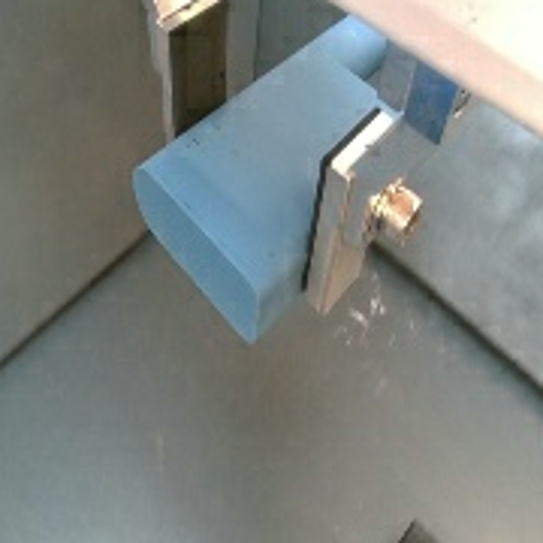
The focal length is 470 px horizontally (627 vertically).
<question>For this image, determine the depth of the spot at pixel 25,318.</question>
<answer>10.3 inches</answer>
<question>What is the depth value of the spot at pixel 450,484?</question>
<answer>10.5 inches</answer>
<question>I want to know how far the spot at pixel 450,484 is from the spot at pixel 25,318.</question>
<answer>9.9 inches</answer>
